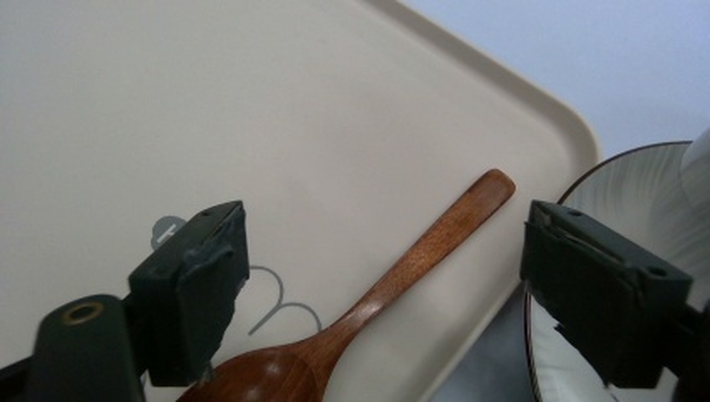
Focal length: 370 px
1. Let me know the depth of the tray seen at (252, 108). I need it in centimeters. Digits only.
19.5
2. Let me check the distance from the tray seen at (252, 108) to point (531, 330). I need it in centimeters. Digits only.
16.4
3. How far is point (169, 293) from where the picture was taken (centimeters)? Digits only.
6.4
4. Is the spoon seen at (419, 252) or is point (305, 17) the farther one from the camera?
point (305, 17)
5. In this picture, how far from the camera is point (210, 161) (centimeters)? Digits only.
18.0
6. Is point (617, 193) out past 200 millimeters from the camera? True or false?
False
